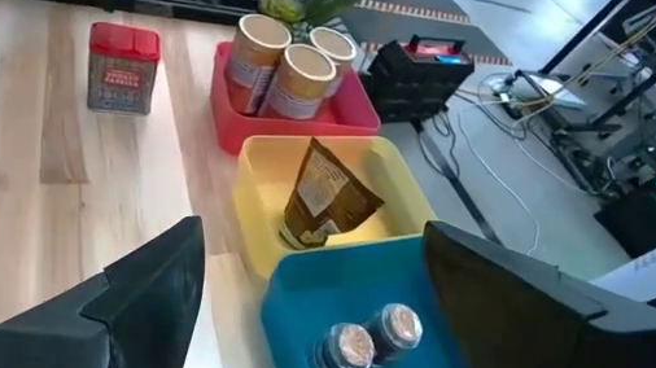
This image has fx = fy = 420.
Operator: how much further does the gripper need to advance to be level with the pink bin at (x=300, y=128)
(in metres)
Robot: Approx. 0.356 m
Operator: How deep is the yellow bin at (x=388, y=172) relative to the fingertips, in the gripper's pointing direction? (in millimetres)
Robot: Approx. 369 mm
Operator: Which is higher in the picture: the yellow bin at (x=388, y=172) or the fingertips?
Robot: The yellow bin at (x=388, y=172)
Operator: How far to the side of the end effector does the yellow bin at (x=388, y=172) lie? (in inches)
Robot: 4.6 in to the right
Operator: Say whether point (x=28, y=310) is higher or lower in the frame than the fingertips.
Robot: Lower
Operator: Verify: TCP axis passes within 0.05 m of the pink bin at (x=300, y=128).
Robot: No
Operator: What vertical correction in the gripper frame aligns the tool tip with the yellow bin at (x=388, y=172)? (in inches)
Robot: 5.0 in down
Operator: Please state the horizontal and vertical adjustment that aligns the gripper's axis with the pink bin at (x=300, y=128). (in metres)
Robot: 0.012 m to the right; 0.069 m down
